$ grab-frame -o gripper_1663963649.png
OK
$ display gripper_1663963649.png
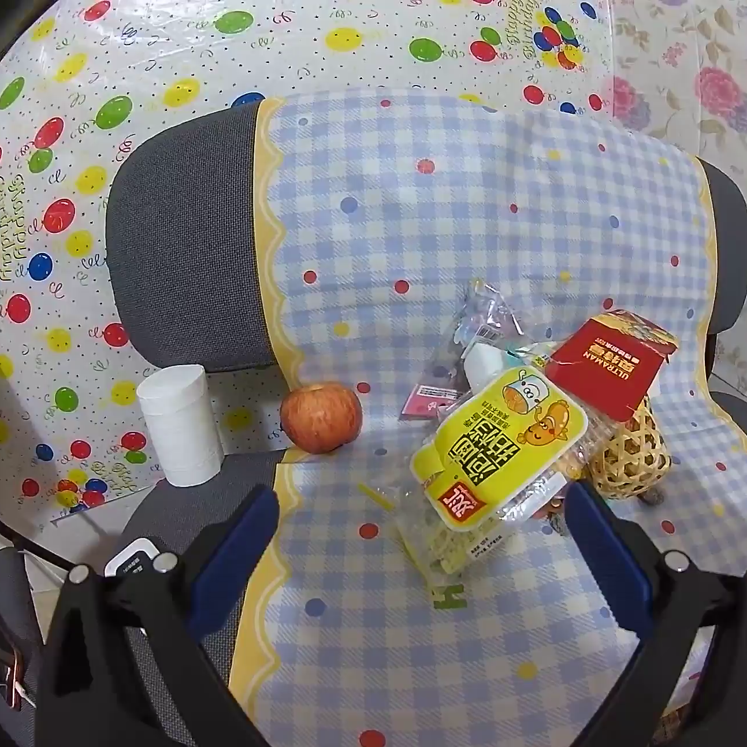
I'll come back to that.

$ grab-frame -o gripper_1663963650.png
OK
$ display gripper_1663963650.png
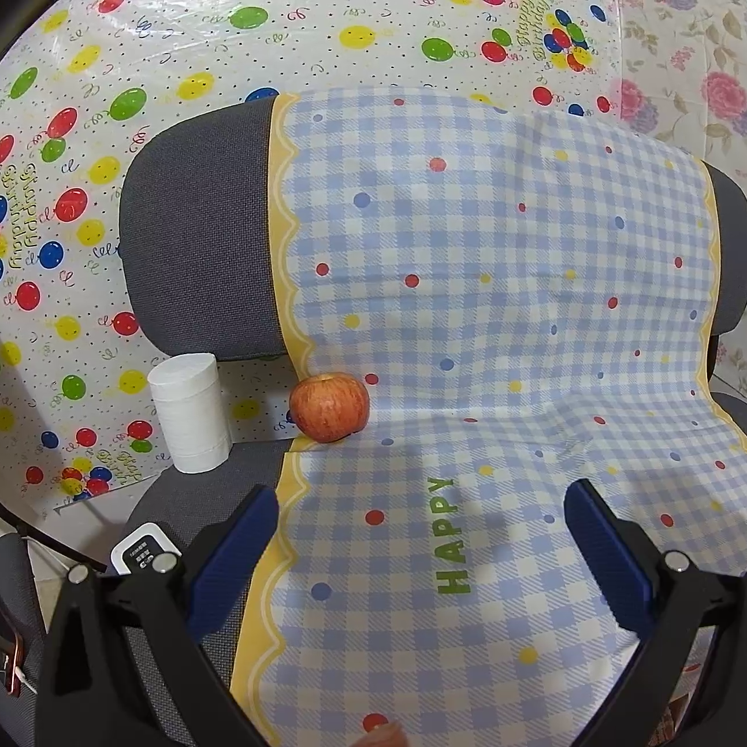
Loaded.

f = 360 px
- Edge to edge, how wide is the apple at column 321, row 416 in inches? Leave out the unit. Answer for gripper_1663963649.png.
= 3.2
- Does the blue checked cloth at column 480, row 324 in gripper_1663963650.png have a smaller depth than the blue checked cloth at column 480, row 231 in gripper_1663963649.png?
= No
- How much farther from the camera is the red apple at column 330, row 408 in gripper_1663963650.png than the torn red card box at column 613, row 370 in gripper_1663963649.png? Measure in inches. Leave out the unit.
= 3.2
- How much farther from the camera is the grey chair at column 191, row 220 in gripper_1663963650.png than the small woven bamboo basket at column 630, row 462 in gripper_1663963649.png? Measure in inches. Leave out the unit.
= 1.6
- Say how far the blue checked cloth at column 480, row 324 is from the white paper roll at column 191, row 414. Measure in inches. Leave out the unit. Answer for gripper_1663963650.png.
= 11.7
